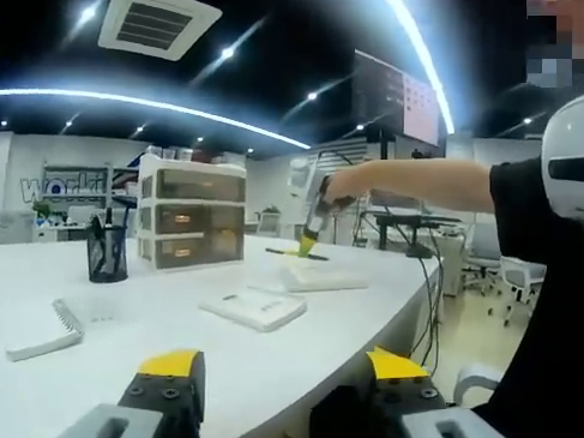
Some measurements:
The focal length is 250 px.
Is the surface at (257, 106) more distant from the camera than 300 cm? yes
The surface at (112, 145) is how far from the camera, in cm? ~422 cm
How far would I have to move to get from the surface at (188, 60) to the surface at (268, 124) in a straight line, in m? ~2.33 m
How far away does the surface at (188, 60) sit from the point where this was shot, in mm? ~2504 mm
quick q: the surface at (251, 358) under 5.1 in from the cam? no
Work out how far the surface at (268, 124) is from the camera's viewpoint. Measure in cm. ~470 cm
